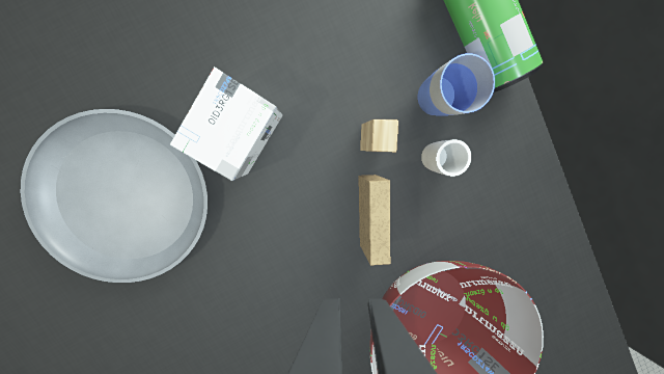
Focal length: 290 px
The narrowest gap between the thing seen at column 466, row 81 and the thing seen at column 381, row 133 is 0.04 m.
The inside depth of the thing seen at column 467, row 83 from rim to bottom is 0.06 m.
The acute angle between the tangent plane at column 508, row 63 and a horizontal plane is 33°.
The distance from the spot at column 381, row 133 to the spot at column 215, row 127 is 0.14 m.
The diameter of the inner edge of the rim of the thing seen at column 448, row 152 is 0.03 m.
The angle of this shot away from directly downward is 9°.
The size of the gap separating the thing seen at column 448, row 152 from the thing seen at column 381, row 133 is 0.04 m.
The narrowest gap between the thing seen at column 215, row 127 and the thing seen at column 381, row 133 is 0.08 m.
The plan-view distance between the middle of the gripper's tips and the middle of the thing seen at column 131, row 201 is 0.21 m.
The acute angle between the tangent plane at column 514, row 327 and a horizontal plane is 69°.
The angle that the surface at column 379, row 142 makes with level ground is 1°.
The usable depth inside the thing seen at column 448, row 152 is 0.04 m.
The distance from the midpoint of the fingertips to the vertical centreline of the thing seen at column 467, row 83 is 0.17 m.
